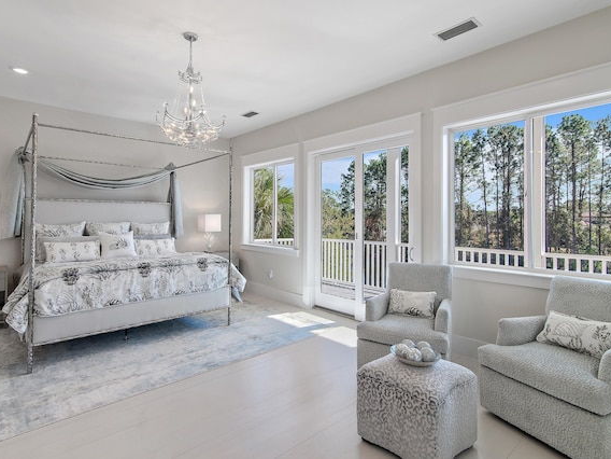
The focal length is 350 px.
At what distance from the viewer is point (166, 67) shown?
3.58m

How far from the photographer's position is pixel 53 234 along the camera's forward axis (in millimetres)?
4477

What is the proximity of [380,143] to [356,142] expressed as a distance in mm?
316

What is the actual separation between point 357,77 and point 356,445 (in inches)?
137

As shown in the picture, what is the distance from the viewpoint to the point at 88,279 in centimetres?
328

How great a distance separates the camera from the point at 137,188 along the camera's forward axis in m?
5.60

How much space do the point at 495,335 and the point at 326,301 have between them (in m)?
2.33

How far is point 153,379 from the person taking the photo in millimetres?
2837

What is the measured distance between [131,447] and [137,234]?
3736 millimetres

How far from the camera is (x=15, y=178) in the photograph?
14.3 feet

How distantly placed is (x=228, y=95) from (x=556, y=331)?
412 cm

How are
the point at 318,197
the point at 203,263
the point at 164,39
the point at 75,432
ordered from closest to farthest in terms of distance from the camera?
the point at 75,432 < the point at 164,39 < the point at 203,263 < the point at 318,197

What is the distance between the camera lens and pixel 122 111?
5059 millimetres

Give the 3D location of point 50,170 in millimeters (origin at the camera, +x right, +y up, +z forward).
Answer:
(-3498, 803, 4706)

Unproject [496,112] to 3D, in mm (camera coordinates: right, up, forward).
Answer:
(1730, 1060, 3224)

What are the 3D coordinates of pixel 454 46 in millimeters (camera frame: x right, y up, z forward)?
(1351, 1657, 3219)

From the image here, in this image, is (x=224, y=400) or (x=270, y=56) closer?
(x=224, y=400)

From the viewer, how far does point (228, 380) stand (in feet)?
9.29

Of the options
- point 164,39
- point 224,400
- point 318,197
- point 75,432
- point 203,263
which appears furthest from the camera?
point 318,197

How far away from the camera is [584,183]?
9.80 ft

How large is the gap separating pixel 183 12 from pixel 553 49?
2.98m

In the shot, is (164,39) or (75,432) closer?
(75,432)
